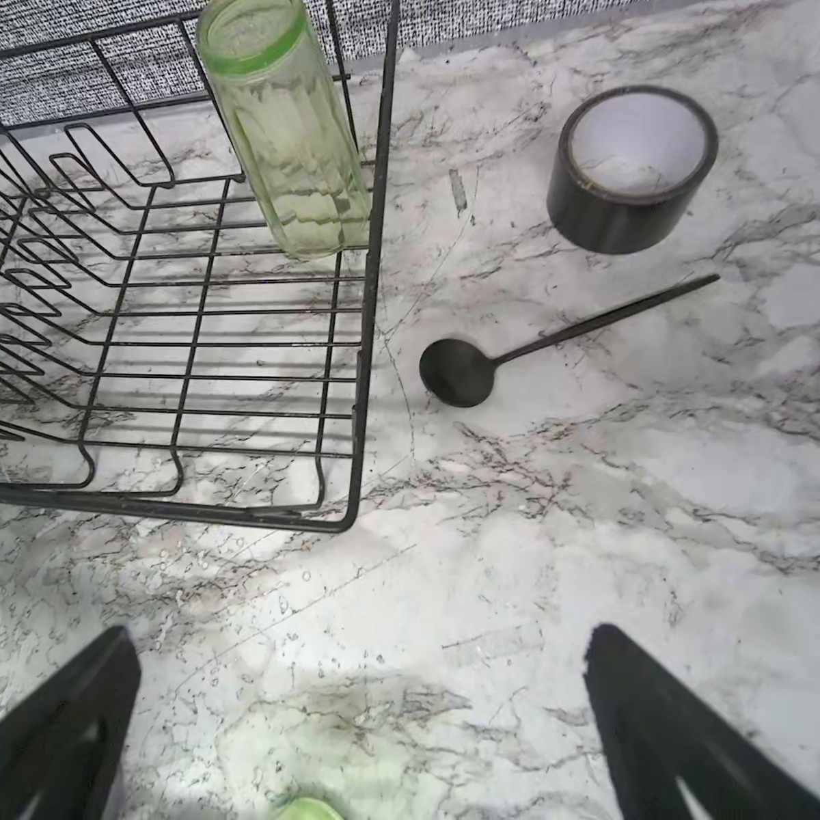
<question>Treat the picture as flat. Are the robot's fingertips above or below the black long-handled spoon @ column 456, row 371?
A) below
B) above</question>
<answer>A</answer>
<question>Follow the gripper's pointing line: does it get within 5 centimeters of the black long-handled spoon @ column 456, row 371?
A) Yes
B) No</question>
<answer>B</answer>
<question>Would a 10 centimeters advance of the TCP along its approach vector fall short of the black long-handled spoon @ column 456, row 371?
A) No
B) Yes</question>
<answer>B</answer>
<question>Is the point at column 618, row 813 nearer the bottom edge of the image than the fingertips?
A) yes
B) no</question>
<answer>A</answer>
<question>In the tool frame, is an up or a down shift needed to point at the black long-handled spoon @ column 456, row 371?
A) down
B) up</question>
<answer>A</answer>
